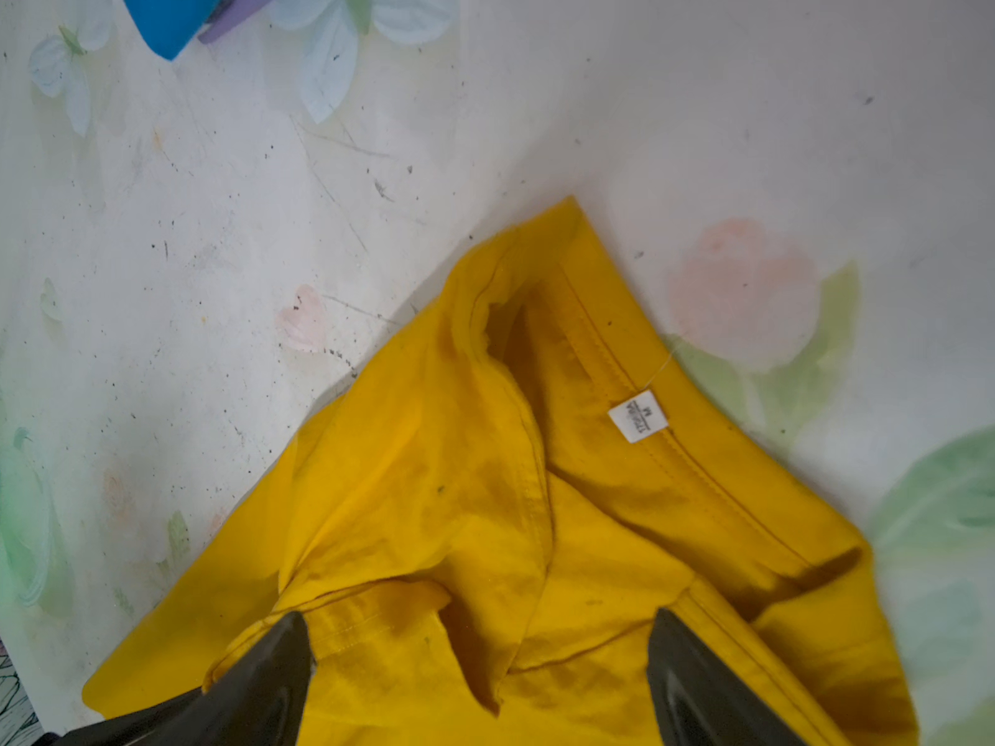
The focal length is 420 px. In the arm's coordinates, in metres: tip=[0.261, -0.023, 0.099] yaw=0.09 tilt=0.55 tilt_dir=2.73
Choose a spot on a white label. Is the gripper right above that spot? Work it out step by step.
White label: at (636, 415)
Spot straight below the gripper: (569, 491)
Offset right in the image ≈ 0.022 m
Offset up in the image ≈ 0.030 m
Image right, in the arm's axes = (cos(yaw), sin(yaw)) = (cos(0.09), sin(0.09)) = (0.996, 0.090)
Image up, in the arm's axes = (-sin(yaw), cos(yaw)) = (-0.090, 0.996)
Move = offset right × image right + offset up × image up = 0.022 × (0.996, 0.090) + 0.030 × (-0.090, 0.996) = (0.019, 0.032) m
Target = tip + move = (0.261, -0.023) + (0.019, 0.032) = (0.280, 0.009) m
Distance to move = √(0.019² + 0.032²) = 0.037 m
Lined up (within 0.02 m)? 0.037 ≥ 0.02, so no
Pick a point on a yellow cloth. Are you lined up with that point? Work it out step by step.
Yellow cloth: at (479, 542)
Spot straight below the gripper: (569, 491)
Offset right in the image ≈ -0.037 m
Offset up in the image ≈ -0.027 m
Image right, in the arm's axes = (cos(yaw), sin(yaw)) = (cos(0.09), sin(0.09)) = (0.996, 0.090)
Image up, in the arm's axes = (-sin(yaw), cos(yaw)) = (-0.090, 0.996)
Move = offset right × image right + offset up × image up = -0.037 × (0.996, 0.090) + (-0.027) × (-0.090, 0.996) = (-0.034, -0.030) m
Target = tip + move = (0.261, -0.023) + (-0.034, -0.030) = (0.227, -0.053) m
Distance to move = √((-0.034)² + (-0.030)²) = 0.045 m
Lined up (within 0.02 m)? 0.045 ≥ 0.02, so no
